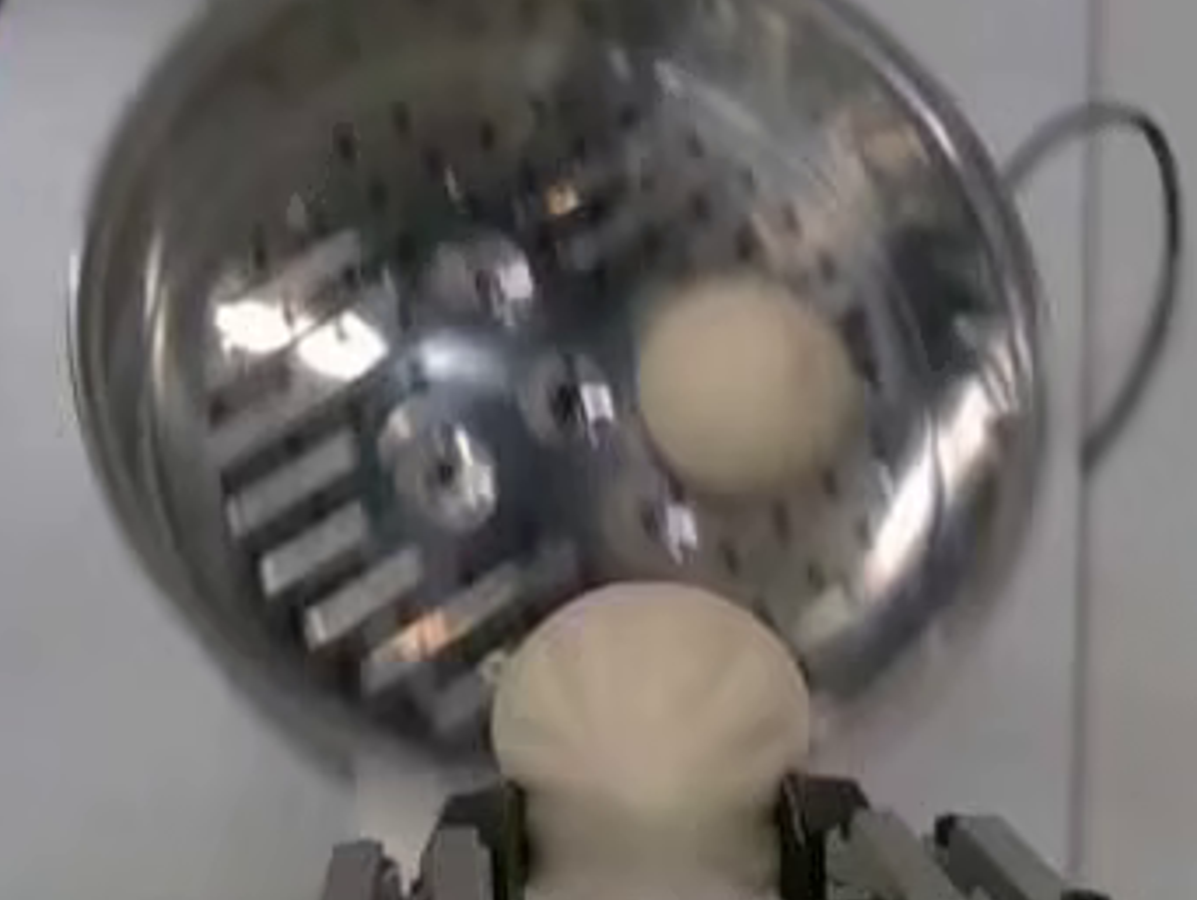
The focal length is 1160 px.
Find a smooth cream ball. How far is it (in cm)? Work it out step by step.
Pixel: (743, 358)
Edges: (702, 280), (784, 485)
Apparent size = √((784 - 702)² + (485 - 280)²) = 221 px
Actual size ≈ 7.5 cm
Distance from the camera = focal length × actual size / apparent size = 1160 × 7.5 / 221 = 39.4 cm
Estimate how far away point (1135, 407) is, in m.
0.594
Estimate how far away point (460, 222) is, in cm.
41.8
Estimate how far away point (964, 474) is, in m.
0.387
